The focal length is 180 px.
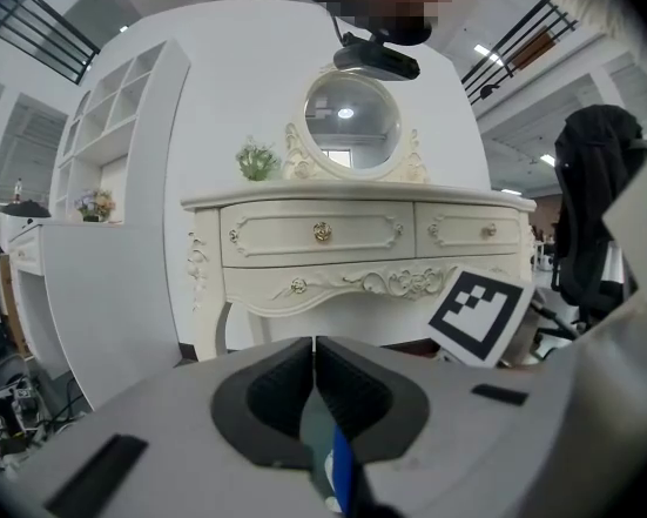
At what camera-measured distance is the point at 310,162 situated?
689 mm

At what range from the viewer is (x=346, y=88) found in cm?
68.2

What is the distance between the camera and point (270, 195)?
293mm

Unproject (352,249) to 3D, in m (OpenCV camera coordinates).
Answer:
(0.057, -0.018, 0.339)

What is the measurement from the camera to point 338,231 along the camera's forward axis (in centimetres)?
32.9

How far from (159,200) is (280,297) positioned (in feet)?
2.98

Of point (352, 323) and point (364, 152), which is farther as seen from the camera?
point (352, 323)

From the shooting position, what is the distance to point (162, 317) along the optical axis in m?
0.69

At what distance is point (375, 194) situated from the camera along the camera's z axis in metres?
0.32

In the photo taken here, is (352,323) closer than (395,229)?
No

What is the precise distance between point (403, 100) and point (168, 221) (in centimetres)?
138.7

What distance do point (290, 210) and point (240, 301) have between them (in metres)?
0.21

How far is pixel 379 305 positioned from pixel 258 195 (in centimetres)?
75.9

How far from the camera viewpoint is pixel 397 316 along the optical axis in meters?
0.86

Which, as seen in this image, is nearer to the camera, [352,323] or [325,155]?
[325,155]

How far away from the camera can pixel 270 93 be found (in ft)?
2.10

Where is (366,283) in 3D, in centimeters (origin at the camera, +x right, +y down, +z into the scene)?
(8.7, 5.0, 35.0)

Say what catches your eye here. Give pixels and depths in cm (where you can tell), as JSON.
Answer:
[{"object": "round mirror", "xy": [352, 123]}, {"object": "white carved dressing table", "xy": [356, 246], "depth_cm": 33.9}]
